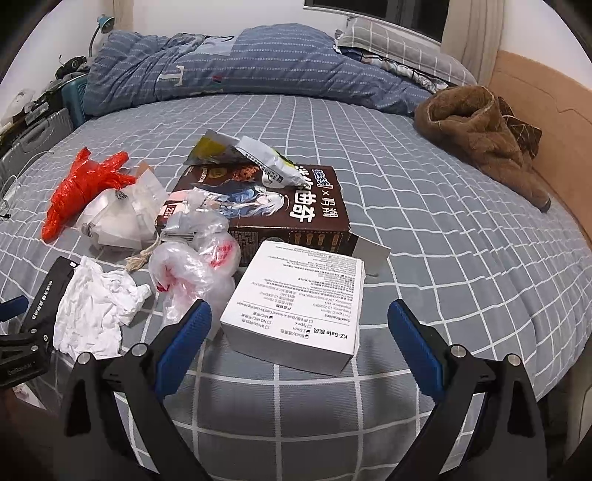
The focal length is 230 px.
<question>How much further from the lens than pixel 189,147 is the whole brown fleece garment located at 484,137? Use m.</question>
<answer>0.059 m</answer>
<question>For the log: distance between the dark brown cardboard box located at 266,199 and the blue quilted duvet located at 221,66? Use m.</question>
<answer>0.747 m</answer>
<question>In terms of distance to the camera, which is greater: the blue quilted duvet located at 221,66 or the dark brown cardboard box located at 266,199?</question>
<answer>The blue quilted duvet</answer>
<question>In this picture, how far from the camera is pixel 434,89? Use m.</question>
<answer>0.649 m</answer>
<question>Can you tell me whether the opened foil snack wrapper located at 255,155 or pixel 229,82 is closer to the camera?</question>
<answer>The opened foil snack wrapper located at 255,155</answer>
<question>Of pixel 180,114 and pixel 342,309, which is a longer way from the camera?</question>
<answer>Pixel 180,114</answer>
